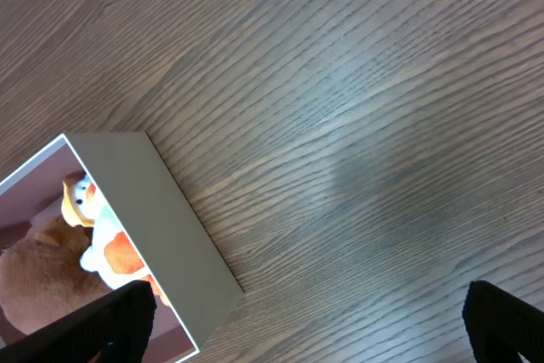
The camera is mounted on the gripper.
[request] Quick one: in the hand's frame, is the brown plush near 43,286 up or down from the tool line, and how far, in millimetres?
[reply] Down 135 mm
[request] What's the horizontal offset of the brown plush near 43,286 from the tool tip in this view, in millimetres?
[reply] Left 233 mm
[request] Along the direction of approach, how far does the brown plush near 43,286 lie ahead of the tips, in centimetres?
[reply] 15.0 cm
